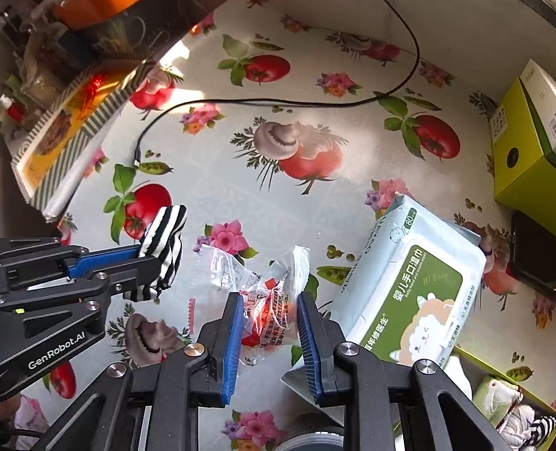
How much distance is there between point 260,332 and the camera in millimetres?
119

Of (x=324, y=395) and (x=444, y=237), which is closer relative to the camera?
(x=324, y=395)

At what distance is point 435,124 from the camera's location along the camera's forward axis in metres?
0.267

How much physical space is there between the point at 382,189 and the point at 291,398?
0.212 meters

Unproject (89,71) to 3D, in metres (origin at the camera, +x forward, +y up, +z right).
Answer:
(0.397, 0.362, -0.427)

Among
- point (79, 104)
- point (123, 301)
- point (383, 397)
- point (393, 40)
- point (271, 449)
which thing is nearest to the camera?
point (383, 397)

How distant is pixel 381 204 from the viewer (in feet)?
0.776

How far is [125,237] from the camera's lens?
25.5 cm

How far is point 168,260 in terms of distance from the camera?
0.550ft

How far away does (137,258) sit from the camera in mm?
150

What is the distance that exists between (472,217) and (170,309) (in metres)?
0.326

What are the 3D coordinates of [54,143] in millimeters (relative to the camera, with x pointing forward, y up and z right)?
(348, 167, -437)

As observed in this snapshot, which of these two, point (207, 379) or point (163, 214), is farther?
point (163, 214)

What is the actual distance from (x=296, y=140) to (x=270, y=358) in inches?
8.64

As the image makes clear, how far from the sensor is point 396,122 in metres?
0.271

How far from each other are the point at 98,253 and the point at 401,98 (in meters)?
0.367

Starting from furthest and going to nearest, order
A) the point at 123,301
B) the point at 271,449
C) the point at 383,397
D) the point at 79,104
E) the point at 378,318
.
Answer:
1. the point at 79,104
2. the point at 123,301
3. the point at 271,449
4. the point at 378,318
5. the point at 383,397

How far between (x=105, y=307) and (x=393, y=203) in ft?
0.696

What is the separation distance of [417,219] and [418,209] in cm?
1.0

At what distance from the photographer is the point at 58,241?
0.439ft

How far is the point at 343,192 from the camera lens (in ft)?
0.803

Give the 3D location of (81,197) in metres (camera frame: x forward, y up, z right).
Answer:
(0.282, 0.040, -0.270)

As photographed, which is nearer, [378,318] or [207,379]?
[207,379]
